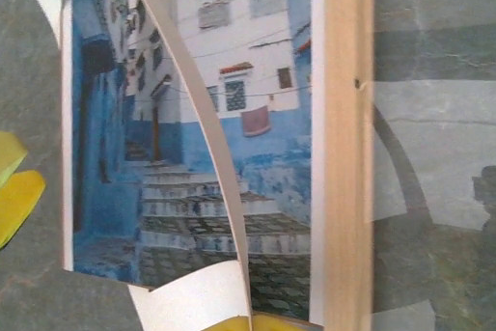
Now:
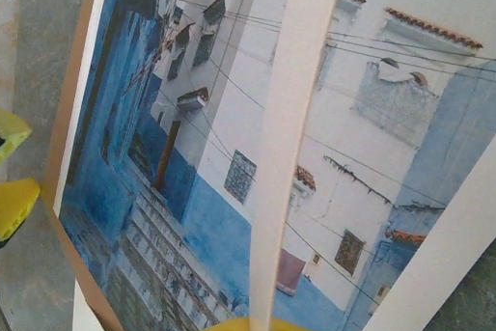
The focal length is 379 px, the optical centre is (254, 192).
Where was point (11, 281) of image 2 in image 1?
out of view
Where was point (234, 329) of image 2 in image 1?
on the gripper
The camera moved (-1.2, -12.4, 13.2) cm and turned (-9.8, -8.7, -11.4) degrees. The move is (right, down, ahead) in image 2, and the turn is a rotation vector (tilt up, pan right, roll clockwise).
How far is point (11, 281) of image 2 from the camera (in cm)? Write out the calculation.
Match in image 1: out of view, so can't triangulate
Depth ≈ 46.4 cm
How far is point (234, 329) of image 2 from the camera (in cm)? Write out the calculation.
Match in image 1: it moves with the camera, so can't triangulate
Depth ≈ 8.2 cm
